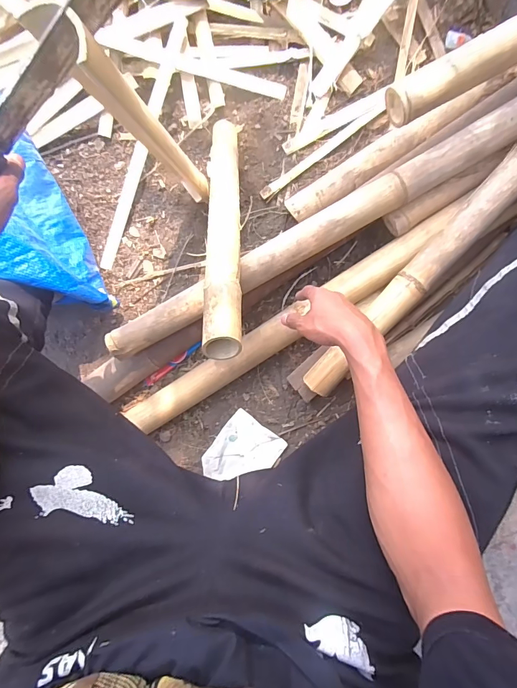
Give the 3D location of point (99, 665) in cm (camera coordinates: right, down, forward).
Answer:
(-13.5, 27.5, 30.8)

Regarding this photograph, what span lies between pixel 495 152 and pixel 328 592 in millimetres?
716

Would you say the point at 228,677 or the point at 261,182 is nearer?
the point at 228,677

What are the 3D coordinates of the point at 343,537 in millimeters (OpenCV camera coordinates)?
(90, 204, 380)

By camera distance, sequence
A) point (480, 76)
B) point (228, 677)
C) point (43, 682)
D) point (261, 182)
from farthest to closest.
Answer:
point (261, 182), point (480, 76), point (43, 682), point (228, 677)

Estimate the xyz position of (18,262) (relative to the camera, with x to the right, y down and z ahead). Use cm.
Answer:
(-38.2, -12.9, 57.3)

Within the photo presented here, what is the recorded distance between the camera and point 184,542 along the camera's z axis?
15.25 inches

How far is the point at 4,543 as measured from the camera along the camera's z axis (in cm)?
34.1

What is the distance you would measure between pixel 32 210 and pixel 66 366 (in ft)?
1.066

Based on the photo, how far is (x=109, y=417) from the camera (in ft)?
1.550

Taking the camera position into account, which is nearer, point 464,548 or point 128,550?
point 464,548

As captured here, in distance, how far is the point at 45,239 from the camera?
67.1 cm

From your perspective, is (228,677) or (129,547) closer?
(228,677)

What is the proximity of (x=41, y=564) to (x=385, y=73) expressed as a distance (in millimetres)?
986

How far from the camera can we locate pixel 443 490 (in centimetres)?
32.7

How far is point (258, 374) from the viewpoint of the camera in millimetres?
756

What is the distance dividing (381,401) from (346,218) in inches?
13.85

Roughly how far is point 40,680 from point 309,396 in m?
0.520

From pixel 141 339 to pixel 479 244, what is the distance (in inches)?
26.08

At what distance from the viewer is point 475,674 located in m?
0.220

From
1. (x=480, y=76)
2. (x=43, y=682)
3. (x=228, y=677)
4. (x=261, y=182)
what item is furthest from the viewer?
(x=261, y=182)

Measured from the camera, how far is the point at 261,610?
0.341 m

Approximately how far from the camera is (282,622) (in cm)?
33.6
